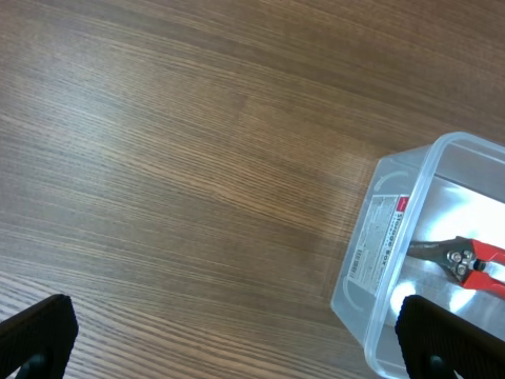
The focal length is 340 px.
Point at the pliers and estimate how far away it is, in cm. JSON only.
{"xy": [462, 254], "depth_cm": 34.2}
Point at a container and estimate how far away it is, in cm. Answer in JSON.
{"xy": [460, 187], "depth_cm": 35.3}
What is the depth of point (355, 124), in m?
0.336
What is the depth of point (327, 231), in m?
0.336
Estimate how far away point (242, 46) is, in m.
0.320
